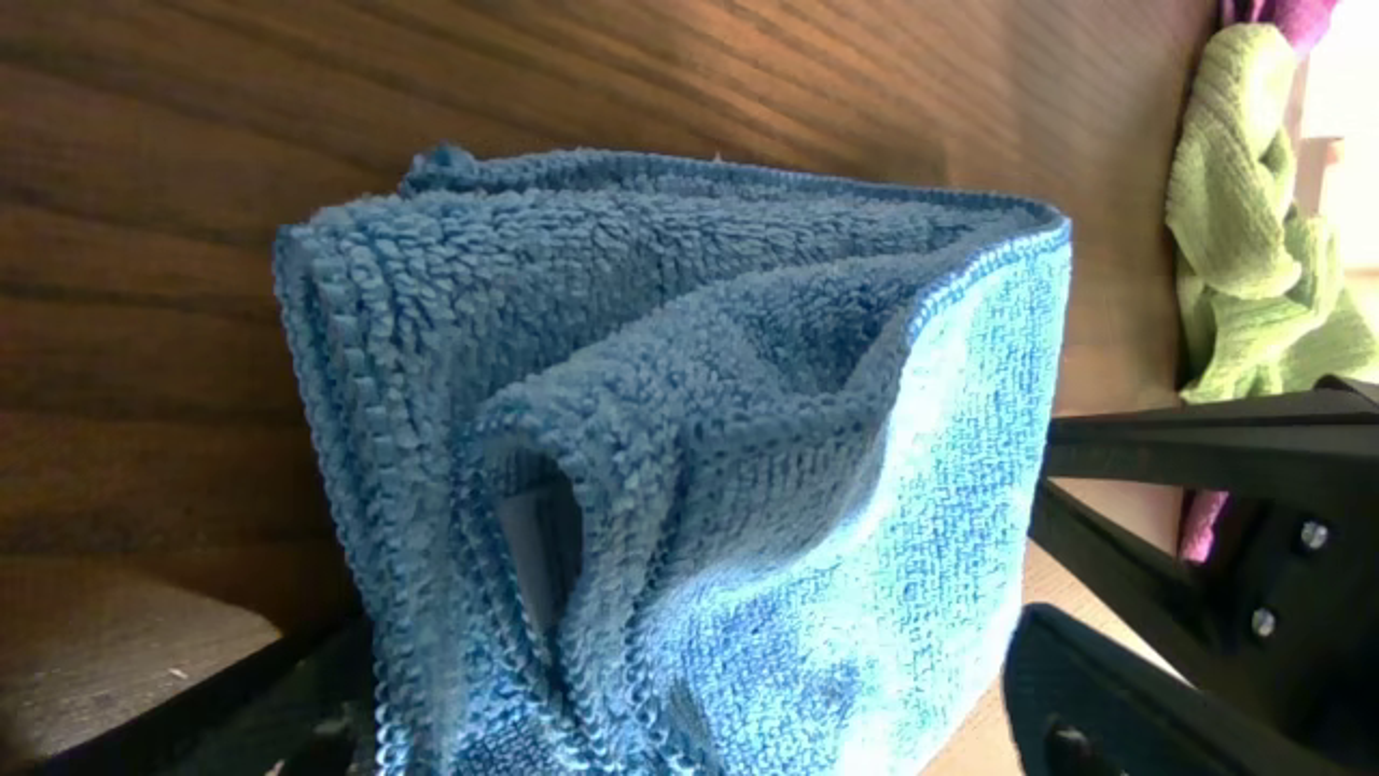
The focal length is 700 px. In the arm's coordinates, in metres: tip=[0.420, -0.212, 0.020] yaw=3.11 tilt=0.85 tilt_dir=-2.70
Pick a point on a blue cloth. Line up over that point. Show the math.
Blue cloth: at (630, 365)
Going straight down, the gripper lands at: (688, 636)
Error right in the image ≈ -0.015 m
Error up in the image ≈ 0.039 m
Image right, in the arm's axes = (cos(yaw), sin(yaw)) = (cos(3.11), sin(3.11)) = (-1.000, 0.032)
Image up, in the arm's axes = (-sin(yaw), cos(yaw)) = (-0.032, -1.000)
Move = error right × image right + error up × image up = -0.015 × (-1.000, 0.032) + 0.039 × (-0.032, -1.000) = (0.014, -0.039) m
New position = tip + move = (0.420, -0.212) + (0.014, -0.039) = (0.434, -0.251) m
Distance to move = √(0.014² + (-0.039)²) = 0.041 m
Lined up before the move (within 0.02 m)? 0.041 ≥ 0.02, so no
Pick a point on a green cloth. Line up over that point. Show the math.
Green cloth: at (1276, 330)
Going straight down, the gripper lands at: (688, 636)
Error right in the image ≈ 0.433 m
Error up in the image ≈ 0.038 m
Image right, in the arm's axes = (cos(yaw), sin(yaw)) = (cos(3.11), sin(3.11)) = (-1.000, 0.032)
Image up, in the arm's axes = (-sin(yaw), cos(yaw)) = (-0.032, -1.000)
Move = error right × image right + error up × image up = 0.433 × (-1.000, 0.032) + 0.038 × (-0.032, -1.000) = (-0.434, -0.024) m
New position = tip + move = (0.420, -0.212) + (-0.434, -0.024) = (-0.014, -0.236) m
Distance to move = √((-0.434)² + (-0.024)²) = 0.435 m
Lined up before the move (within 0.02 m)? 0.435 ≥ 0.02, so no
